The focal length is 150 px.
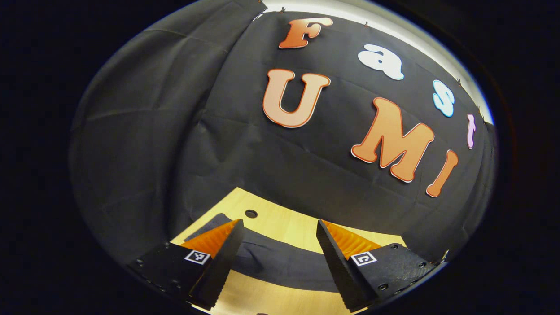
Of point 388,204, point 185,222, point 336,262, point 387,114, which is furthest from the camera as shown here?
point 185,222

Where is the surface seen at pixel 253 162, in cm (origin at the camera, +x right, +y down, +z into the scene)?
(-15.2, 3.0, 80.5)

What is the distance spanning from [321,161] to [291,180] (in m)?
0.195

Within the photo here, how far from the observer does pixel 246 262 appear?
0.321m

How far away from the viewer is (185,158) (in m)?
0.680

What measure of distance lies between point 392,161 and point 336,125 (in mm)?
320

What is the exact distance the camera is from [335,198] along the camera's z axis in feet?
2.164

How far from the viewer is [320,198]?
68.9cm

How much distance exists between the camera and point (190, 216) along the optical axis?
764 mm

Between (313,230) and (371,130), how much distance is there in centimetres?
57.8

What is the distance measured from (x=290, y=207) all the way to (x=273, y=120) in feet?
1.768

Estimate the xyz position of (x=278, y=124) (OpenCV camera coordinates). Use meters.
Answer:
(-0.006, -0.184, 0.689)

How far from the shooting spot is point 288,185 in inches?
29.33

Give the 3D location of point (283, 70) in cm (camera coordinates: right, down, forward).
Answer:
(1.7, -49.1, 59.4)

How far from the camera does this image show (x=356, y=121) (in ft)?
1.719

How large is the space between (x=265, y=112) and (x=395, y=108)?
2.029ft

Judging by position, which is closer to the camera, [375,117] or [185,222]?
[375,117]

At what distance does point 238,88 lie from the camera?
0.640 metres

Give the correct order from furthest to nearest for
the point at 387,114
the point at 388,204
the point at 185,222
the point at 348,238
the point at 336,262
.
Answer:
1. the point at 185,222
2. the point at 388,204
3. the point at 387,114
4. the point at 348,238
5. the point at 336,262

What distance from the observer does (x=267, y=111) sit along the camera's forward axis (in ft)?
2.243

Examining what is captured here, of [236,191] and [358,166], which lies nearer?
[358,166]

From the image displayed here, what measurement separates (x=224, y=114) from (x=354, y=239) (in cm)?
77.4

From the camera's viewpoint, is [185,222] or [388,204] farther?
[185,222]
